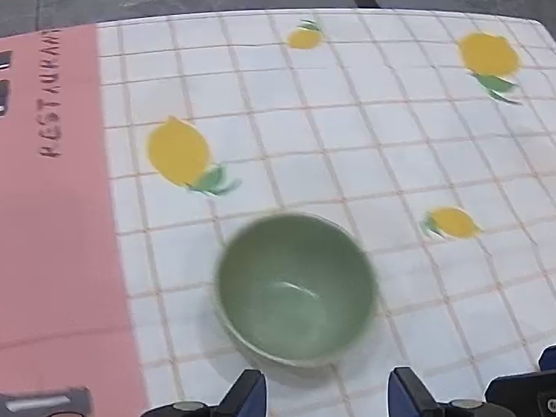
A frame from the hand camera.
I'm about to grab the green bowl. How wide is it? In cm, please. Tell me briefly.

Edge to edge, the green bowl spans 9.6 centimeters.

